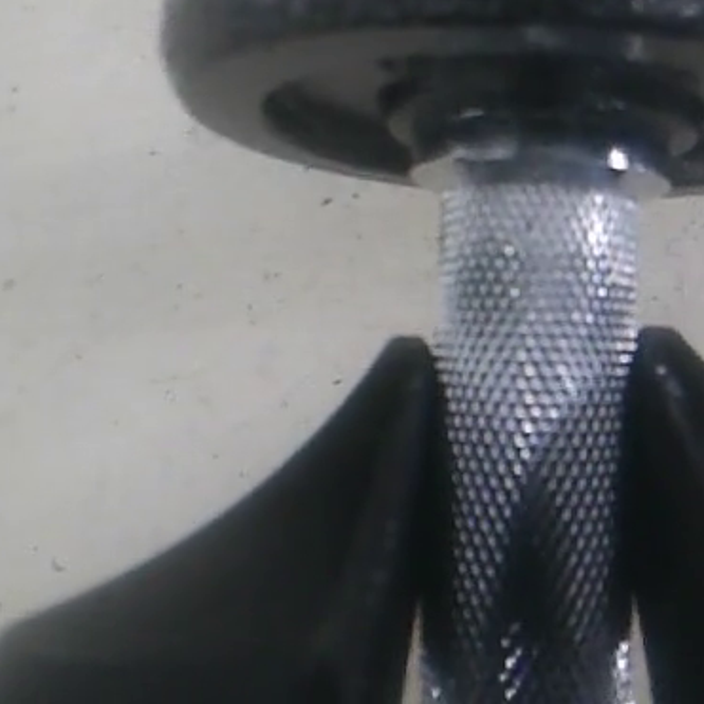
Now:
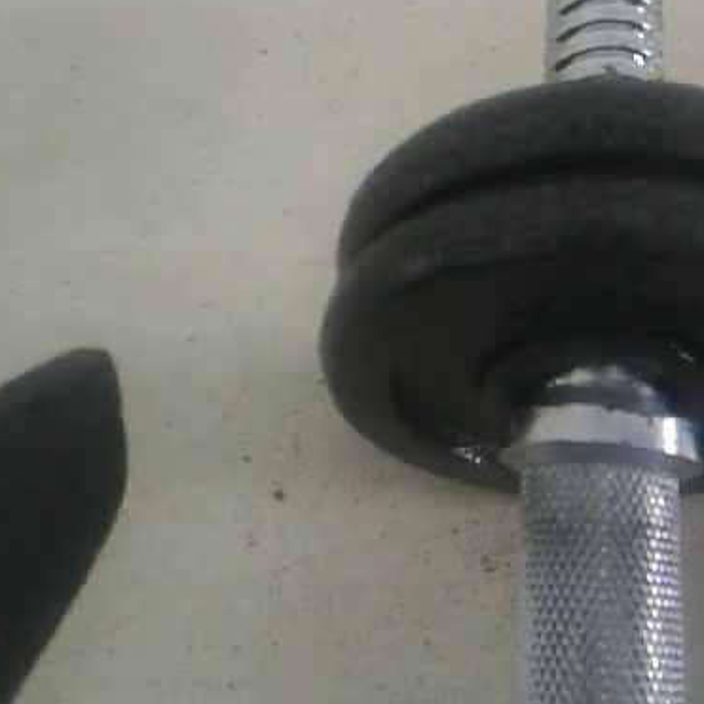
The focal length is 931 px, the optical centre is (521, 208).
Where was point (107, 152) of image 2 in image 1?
out of view
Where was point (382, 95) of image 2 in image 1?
out of view
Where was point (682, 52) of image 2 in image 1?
out of view
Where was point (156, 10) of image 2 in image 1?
out of view
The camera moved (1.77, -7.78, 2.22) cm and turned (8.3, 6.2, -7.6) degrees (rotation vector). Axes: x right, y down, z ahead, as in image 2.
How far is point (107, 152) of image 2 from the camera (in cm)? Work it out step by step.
In image 1: out of view, so can't triangulate
Depth: about 19.9 cm
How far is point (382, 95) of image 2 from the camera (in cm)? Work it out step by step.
In image 1: out of view, so can't triangulate
Depth: about 20.8 cm
